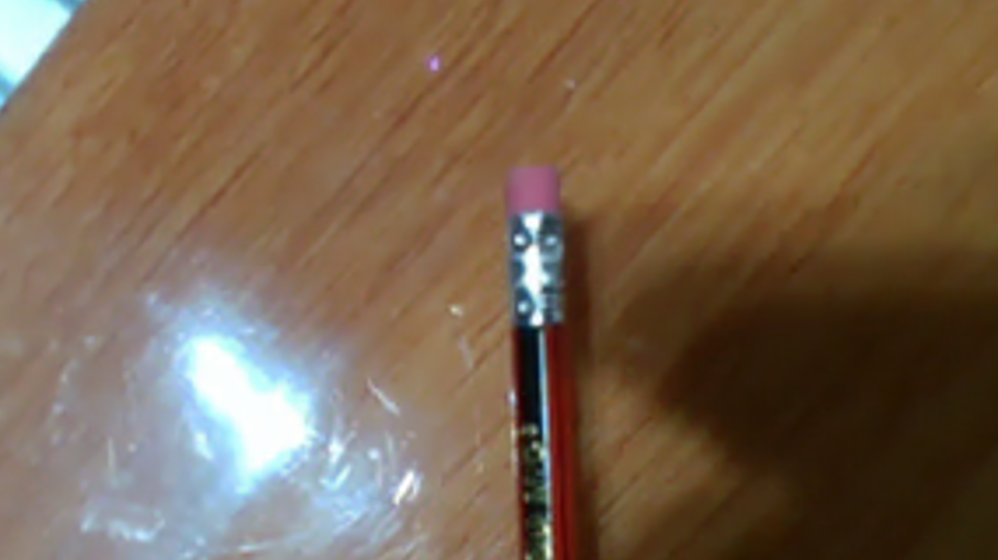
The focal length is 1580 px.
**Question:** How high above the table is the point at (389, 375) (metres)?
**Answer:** 0.000 metres

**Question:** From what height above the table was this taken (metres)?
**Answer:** 0.265 metres

